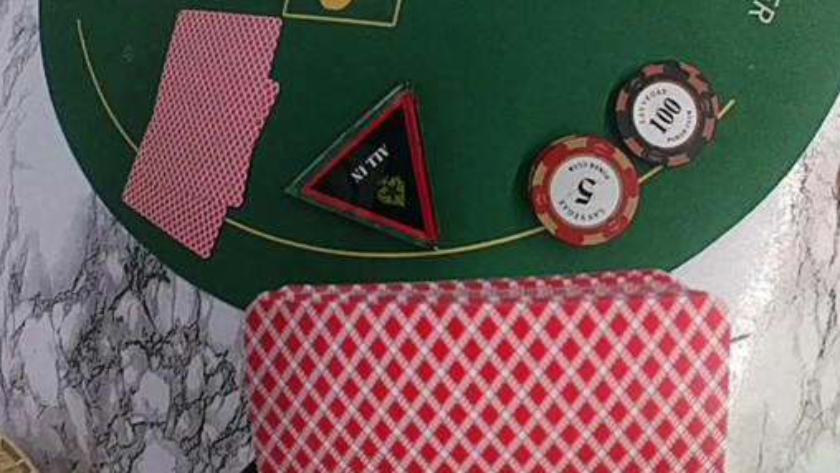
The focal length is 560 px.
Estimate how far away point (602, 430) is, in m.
0.06
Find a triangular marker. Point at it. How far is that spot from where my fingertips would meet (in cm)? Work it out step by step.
Where the fingertips would meet: at (480, 460), depth ≈ 9.3 cm
Triangular marker: at (371, 176), depth ≈ 22.4 cm
Forward = object depth − fingertip depth = 22.4 − 9.3 = 13.1 cm
Right of the fingertips ≈ -4.3 cm
Down from the fingertips ≈ -5.1 cm
Total distance = √(forward² + right² + down²) = √(13.1² + (-4.3)² + (-5.1)²) = 14.7 cm
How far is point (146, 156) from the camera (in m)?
0.24
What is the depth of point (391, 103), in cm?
22.5
